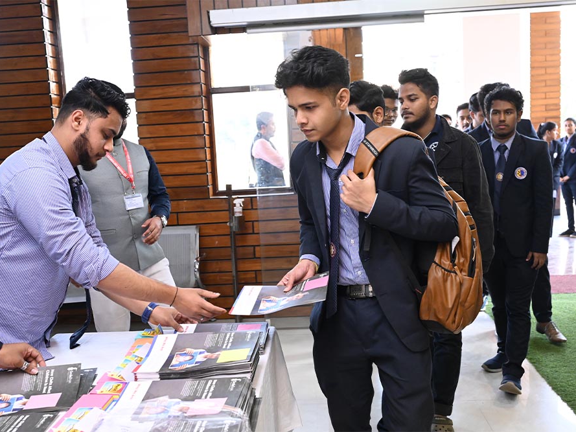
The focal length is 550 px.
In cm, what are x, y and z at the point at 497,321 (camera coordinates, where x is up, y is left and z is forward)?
(-66, -132, 345)

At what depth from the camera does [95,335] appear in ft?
6.77

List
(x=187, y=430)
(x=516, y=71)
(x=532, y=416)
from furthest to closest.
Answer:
(x=516, y=71)
(x=532, y=416)
(x=187, y=430)

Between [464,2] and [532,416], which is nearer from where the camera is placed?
[532,416]

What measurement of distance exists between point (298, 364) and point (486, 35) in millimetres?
8803

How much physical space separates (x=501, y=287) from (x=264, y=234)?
1913 mm

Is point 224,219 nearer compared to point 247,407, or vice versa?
point 247,407

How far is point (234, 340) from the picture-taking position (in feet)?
5.71

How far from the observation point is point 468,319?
169 cm

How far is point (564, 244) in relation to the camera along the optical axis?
25.9ft

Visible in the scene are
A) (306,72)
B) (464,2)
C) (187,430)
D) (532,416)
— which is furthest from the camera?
(464,2)

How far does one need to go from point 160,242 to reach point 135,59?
159 centimetres

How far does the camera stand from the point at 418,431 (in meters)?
1.68

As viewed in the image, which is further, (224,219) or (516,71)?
(516,71)

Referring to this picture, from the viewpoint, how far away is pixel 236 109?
4939mm

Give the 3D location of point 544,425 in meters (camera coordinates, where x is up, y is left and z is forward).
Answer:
(-1.06, -1.29, 2.76)

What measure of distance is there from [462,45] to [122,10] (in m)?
7.56

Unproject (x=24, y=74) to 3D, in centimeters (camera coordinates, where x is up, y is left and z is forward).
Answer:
(122, 228, 476)

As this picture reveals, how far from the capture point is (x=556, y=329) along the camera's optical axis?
4010mm

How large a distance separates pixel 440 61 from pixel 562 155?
329 cm

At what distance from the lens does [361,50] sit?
4.36 m

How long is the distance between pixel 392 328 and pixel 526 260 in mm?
1790

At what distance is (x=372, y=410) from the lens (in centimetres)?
311
